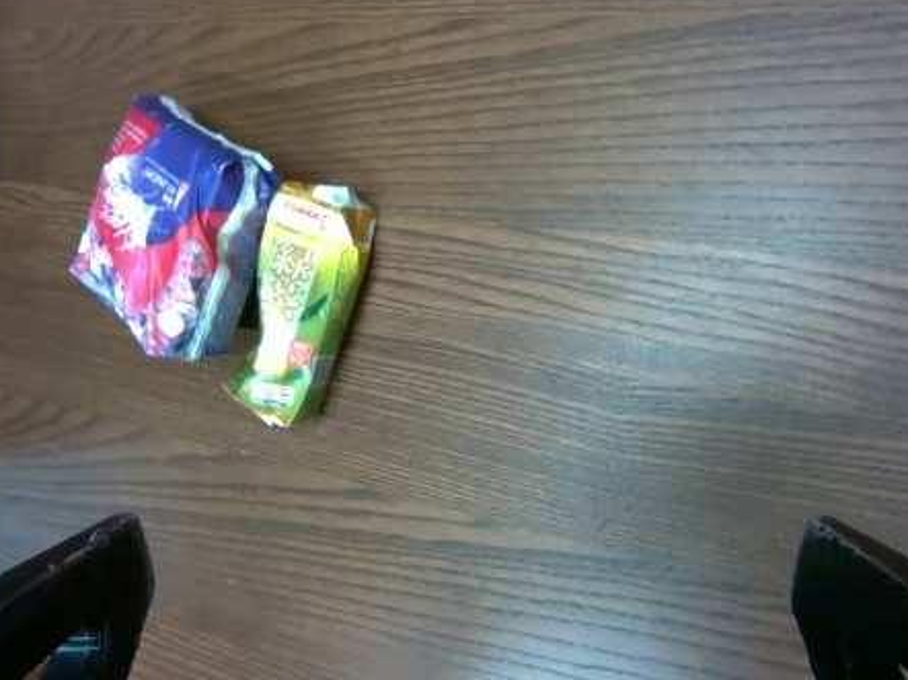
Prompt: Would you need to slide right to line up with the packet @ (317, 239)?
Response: Nope

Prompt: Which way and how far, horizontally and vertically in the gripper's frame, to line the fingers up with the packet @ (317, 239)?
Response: 8.7 centimetres left, then 5.1 centimetres down

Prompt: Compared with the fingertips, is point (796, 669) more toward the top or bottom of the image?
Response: Bottom

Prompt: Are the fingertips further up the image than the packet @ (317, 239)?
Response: Nope

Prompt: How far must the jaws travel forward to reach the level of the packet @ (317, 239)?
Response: Approx. 28.6 centimetres

